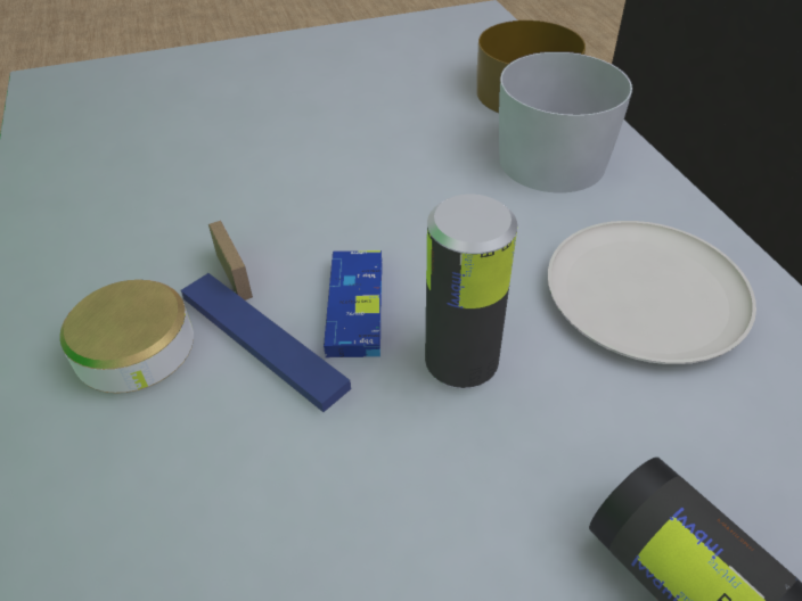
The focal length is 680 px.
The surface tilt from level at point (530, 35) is 89°.
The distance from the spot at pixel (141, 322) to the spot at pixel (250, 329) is 2.9 inches.
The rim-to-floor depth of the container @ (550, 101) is 3.2 inches.
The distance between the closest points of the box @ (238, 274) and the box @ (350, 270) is 2.4 inches.
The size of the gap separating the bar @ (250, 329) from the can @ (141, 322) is 0.4 inches.
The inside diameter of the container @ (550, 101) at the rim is 4.5 inches.
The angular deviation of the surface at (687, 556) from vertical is 58°.
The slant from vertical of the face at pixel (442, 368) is 0°.
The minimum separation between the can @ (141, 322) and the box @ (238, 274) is 1.6 inches.
